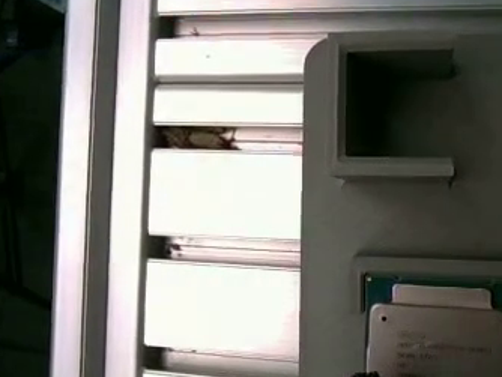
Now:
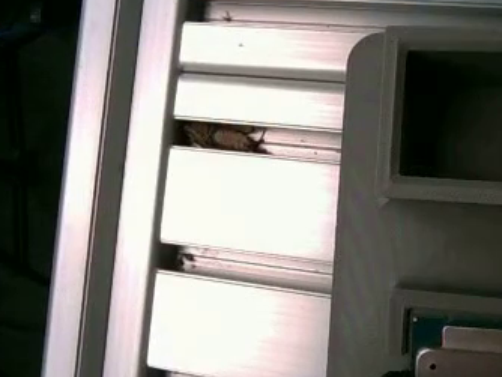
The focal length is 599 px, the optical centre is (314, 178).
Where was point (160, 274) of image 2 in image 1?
[150, 262]
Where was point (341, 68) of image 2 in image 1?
[298, 71]
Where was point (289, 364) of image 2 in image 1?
[267, 332]
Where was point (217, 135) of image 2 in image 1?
[192, 137]
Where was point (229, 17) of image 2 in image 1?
[196, 32]
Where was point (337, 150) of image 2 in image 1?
[298, 143]
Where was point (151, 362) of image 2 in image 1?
[148, 342]
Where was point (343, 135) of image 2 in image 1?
[303, 129]
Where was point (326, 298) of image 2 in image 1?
[296, 271]
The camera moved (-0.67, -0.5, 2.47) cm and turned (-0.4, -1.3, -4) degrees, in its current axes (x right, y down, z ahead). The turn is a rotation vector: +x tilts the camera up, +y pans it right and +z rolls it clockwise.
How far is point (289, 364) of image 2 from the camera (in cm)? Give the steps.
Match in image 1: (267, 332)
Lens distortion: small
Corrected for the turn = (267, 332) rotated by (0.4, 1.3, 4) degrees = (270, 324)
Shift in y = 324 - 364 = -40 px
Pixels from centre = 324 - 178 = 146 px
Depth = (focal length × move down - pixels from centre × move ahead) / shift = (599 × (-0.5) - 146 × 2.47) / (-40) = (-299.5 - 360.62) / (-40) = -660.12 / (-40) = 16.5 cm
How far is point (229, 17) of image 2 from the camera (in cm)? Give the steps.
Match in image 1: (196, 32)
Lens distortion: small
Corrected for the turn = (196, 32) rotated by (0.4, 1.3, 4) degrees = (220, 21)
Shift in x = 220 - 229 = -9 px, too small to triangulate
Depth ≈ 18.7 cm
